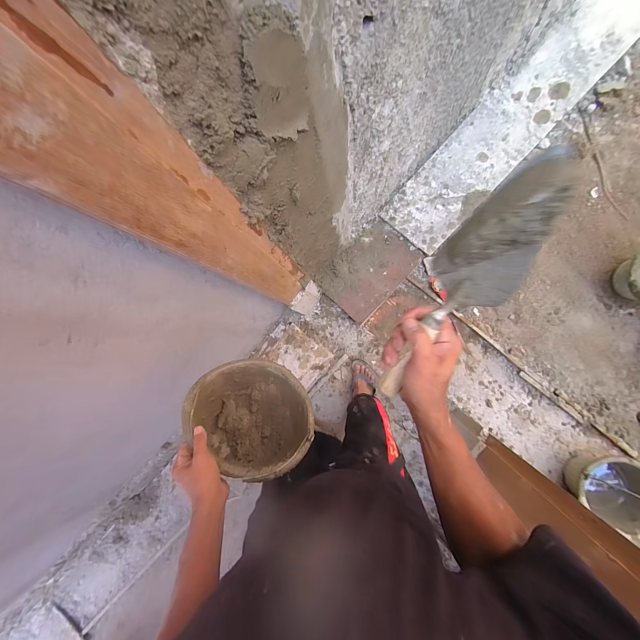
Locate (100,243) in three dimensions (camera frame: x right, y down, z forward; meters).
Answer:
(-0.312, -0.109, 0.393)

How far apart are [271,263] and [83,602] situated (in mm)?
2141

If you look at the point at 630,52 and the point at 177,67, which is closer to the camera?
the point at 177,67

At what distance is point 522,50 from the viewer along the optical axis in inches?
44.49

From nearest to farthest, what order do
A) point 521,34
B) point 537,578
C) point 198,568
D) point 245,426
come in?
point 537,578 < point 198,568 < point 245,426 < point 521,34

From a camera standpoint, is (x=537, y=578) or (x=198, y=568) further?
(x=198, y=568)

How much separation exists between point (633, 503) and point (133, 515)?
6.942 feet

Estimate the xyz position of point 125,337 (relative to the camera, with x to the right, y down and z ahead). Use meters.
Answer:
(-0.403, 0.035, 0.575)

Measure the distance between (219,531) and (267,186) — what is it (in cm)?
61.4

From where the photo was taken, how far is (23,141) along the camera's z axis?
217 millimetres

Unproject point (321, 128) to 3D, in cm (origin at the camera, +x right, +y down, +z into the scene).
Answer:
(0.3, -39.3, 56.8)

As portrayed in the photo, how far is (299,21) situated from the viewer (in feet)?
1.243

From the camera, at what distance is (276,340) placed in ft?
4.252

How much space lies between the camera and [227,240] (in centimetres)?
50.2

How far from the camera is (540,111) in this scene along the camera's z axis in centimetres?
117.9

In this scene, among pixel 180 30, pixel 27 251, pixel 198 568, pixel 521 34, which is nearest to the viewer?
pixel 180 30

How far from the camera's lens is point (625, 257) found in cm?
110.3

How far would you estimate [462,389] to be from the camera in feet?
3.857

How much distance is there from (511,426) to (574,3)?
5.895 feet

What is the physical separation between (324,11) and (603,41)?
1.594m

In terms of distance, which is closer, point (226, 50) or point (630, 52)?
point (226, 50)

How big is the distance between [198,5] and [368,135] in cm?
54.3

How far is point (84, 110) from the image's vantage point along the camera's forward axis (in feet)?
0.762
